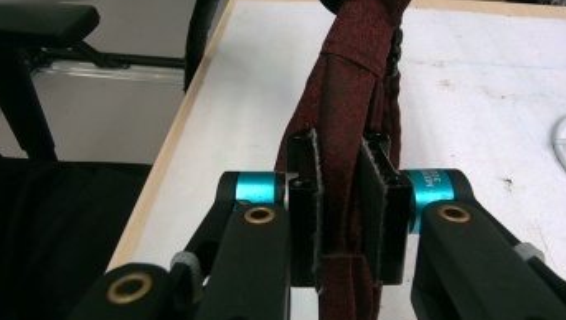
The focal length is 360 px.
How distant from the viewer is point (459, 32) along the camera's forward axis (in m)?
0.43

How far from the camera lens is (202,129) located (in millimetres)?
302

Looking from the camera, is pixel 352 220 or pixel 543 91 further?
pixel 543 91

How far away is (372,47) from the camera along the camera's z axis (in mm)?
94

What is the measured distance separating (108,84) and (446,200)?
1664mm

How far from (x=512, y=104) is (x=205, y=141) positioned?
28.8cm

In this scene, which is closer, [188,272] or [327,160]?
[188,272]

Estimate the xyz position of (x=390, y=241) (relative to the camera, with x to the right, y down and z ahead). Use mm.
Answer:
(24, 18, 80)

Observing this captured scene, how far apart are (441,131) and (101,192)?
0.37 metres

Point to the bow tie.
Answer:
(355, 55)

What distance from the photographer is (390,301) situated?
0.668ft

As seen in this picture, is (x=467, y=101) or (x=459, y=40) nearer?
(x=467, y=101)

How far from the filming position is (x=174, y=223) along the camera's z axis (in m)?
0.24

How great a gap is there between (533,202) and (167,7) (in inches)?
85.30

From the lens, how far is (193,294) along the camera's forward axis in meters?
0.07

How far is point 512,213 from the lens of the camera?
0.804 ft

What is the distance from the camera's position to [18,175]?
0.41m

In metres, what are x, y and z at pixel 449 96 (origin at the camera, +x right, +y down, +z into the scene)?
(0.162, -0.062, 0.339)
